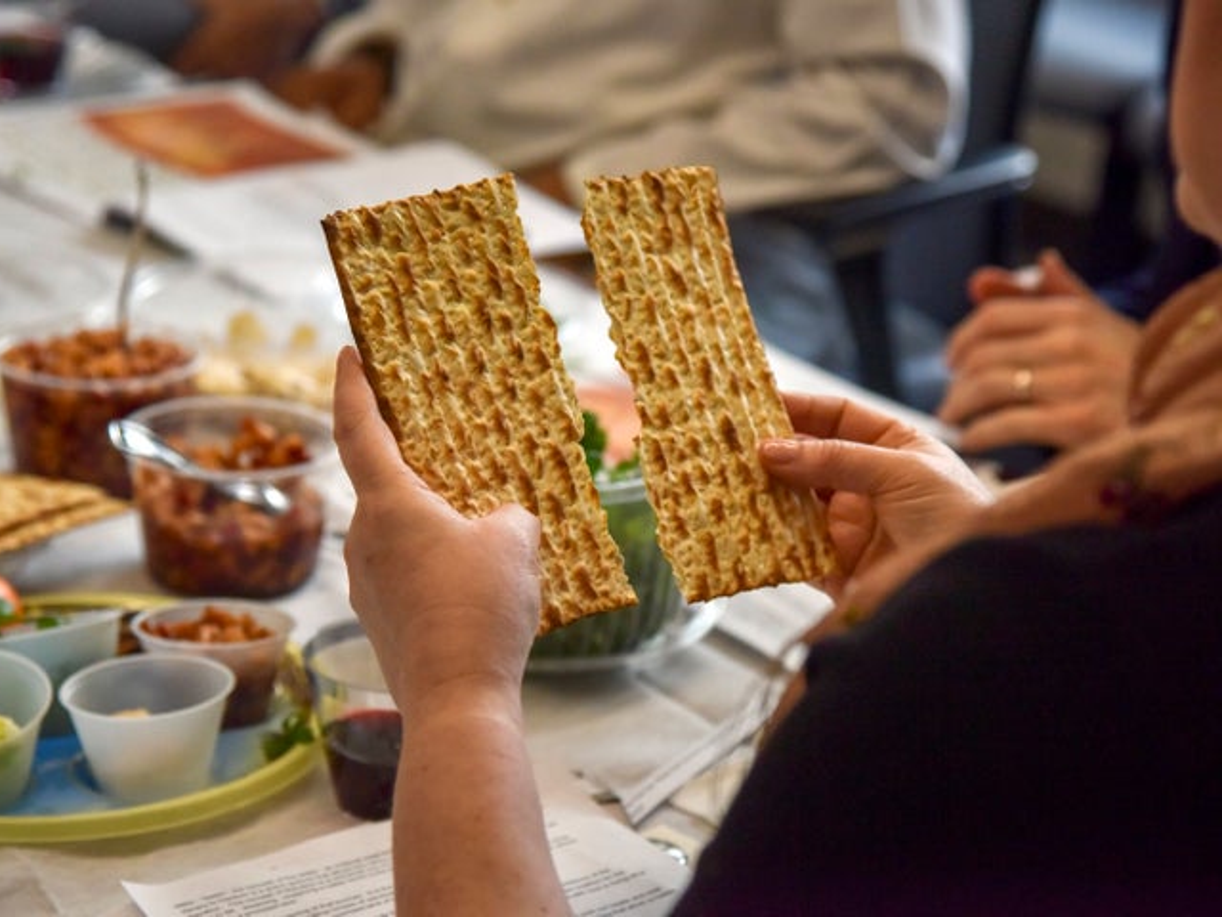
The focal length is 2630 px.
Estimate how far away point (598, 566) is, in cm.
96.8
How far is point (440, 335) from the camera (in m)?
0.969
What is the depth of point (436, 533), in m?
0.901
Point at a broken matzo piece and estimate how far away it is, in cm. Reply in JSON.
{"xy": [478, 375], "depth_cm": 97.5}
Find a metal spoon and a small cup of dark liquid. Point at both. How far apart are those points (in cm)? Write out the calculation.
Metal spoon: at (184, 465), depth: about 118.5 cm
Small cup of dark liquid: at (356, 719), depth: about 104.6 cm
Difference in the image plane: about 13.3 cm
Depth difference = 118.5 - 104.6 = 13.9 cm
Total distance = sqrt(difference in the image plane^2 + depth difference^2) = sqrt(13.3^2 + 13.9^2) = 19.2 cm
